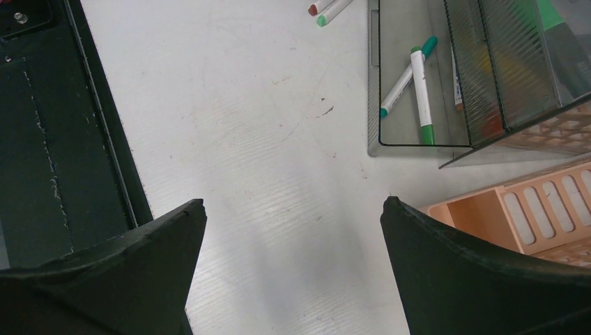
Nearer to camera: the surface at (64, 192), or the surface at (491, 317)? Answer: The surface at (491, 317).
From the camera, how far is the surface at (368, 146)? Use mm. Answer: 350 mm.
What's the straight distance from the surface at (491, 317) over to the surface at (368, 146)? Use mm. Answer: 292 mm.
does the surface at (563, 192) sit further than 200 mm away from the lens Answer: Yes.
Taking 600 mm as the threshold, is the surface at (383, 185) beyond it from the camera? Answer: No.
